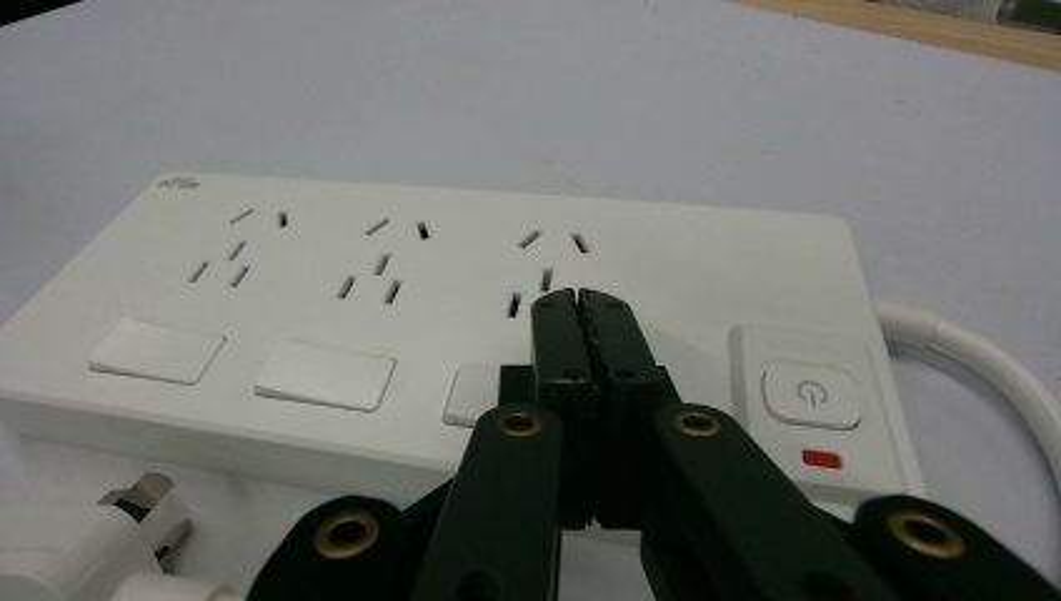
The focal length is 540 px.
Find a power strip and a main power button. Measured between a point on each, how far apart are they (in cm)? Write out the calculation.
Power strip: at (274, 331), depth ~ 13.0 cm
Main power button: at (809, 391), depth ~ 10.7 cm
Difference in the image plane ~ 11.7 cm
Depth difference = 13.0 - 10.7 = 2.3 cm
Straight-line distance = sqrt(difference in the image plane**2 + depth difference**2) = sqrt(11.7**2 + 2.3**2) = 11.9 cm
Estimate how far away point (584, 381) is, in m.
0.078
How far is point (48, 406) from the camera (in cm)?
12.4
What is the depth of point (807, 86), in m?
0.233
